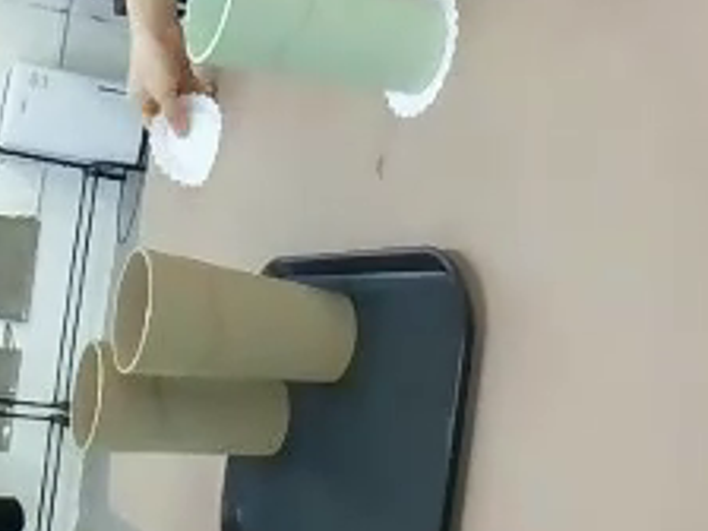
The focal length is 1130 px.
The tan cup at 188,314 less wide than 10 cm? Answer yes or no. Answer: Yes.
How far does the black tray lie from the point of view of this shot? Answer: 78.5 cm.
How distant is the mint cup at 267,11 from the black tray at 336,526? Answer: 35.6 cm.
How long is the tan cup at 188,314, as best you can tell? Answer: 17.3 cm.
